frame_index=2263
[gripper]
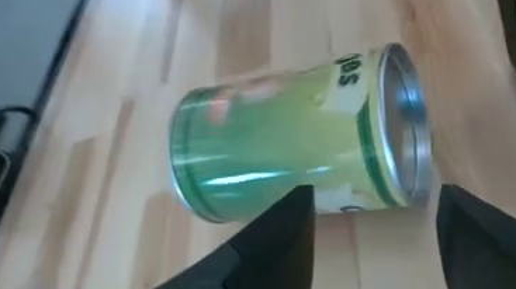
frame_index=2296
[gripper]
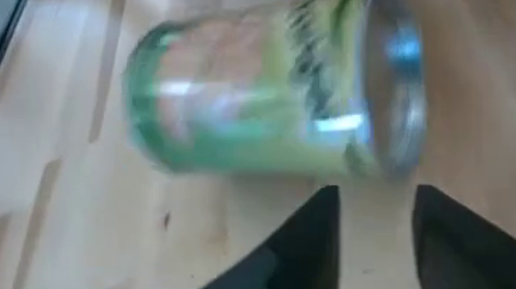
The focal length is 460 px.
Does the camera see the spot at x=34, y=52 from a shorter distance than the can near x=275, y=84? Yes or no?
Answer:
no
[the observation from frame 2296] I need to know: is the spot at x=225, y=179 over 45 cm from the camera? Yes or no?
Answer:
no
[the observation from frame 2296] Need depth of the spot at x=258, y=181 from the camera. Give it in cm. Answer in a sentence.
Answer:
The camera sees the spot at x=258, y=181 at a depth of 21.3 cm.
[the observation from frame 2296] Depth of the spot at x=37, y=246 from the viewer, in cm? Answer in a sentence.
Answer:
Measured from the camera, the spot at x=37, y=246 is 27.7 cm away.
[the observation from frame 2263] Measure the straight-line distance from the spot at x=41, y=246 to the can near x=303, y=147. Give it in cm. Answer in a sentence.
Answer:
The actual distance between the spot at x=41, y=246 and the can near x=303, y=147 is close to 23.8 cm.
